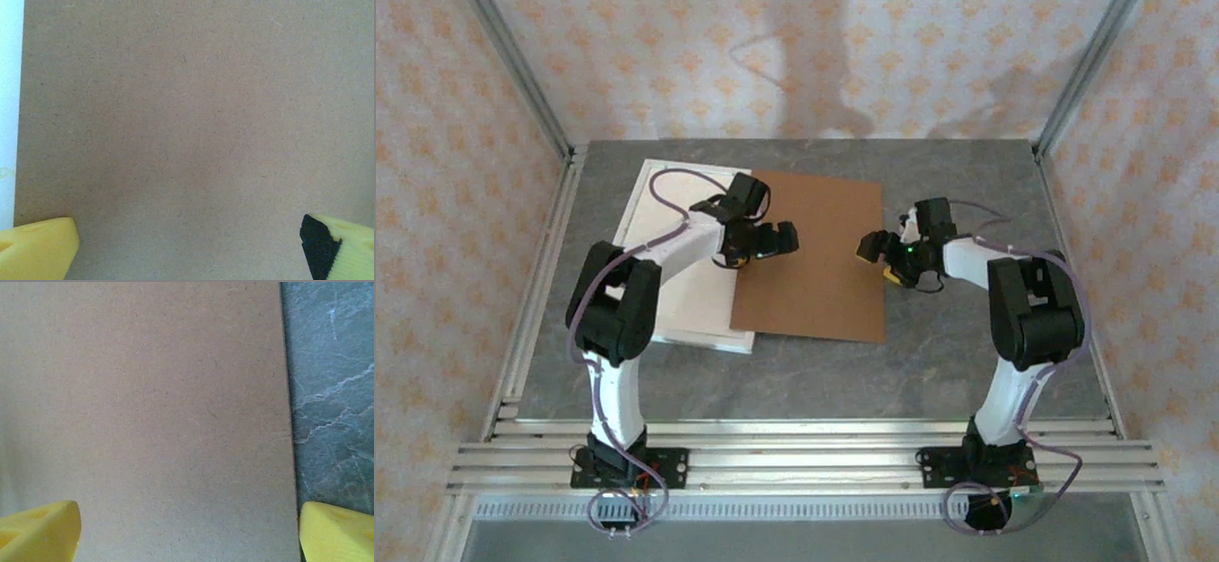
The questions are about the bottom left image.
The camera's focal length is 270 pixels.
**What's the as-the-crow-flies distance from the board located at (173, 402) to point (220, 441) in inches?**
1.1 inches.

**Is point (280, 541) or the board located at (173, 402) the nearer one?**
Point (280, 541).

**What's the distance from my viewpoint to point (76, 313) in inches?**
5.9 inches.

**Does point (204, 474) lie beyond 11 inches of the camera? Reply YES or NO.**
NO.

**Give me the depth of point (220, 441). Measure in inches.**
4.3 inches.

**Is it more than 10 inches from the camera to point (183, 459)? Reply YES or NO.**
NO.

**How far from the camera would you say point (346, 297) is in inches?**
2.8 inches.

